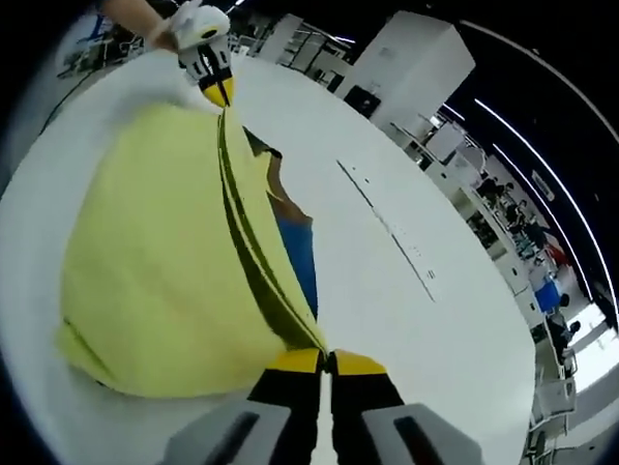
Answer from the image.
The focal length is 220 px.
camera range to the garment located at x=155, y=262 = 11.0 cm
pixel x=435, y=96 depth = 217.7 cm
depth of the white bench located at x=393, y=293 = 21.9 cm
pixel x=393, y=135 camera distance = 243.5 cm
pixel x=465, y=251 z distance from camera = 46.6 cm
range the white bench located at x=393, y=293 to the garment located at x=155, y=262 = 22.2 cm
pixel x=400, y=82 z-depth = 194.3 cm
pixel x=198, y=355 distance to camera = 9.0 cm
